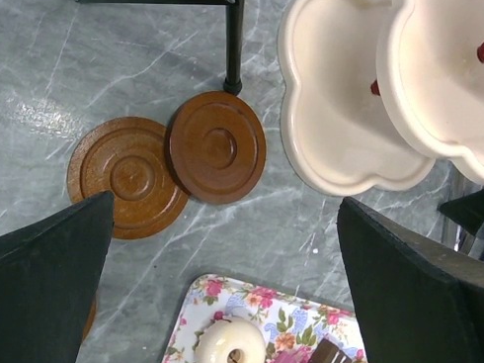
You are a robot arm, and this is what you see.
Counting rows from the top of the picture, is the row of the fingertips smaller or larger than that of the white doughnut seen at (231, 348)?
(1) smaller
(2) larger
1
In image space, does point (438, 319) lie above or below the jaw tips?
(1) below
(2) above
1
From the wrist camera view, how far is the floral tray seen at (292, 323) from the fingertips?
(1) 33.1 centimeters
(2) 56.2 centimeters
1
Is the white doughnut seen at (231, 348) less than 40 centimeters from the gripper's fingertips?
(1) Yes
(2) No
1
